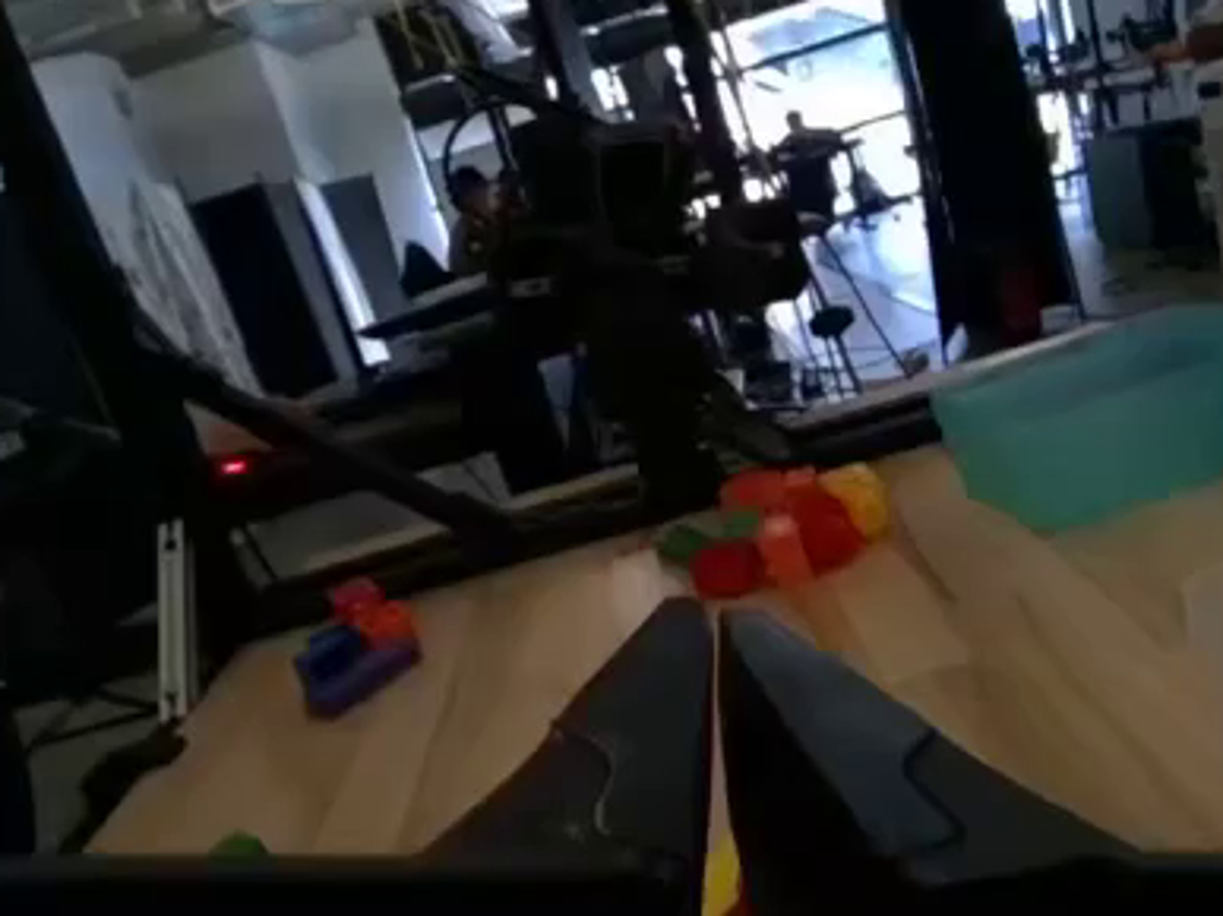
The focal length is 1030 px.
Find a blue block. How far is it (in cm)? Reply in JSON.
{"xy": [383, 661], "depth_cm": 63.8}
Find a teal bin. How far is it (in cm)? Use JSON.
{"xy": [1158, 409], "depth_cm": 54.4}
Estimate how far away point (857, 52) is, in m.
4.026
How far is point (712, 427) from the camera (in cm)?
77.0
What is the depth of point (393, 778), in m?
0.522
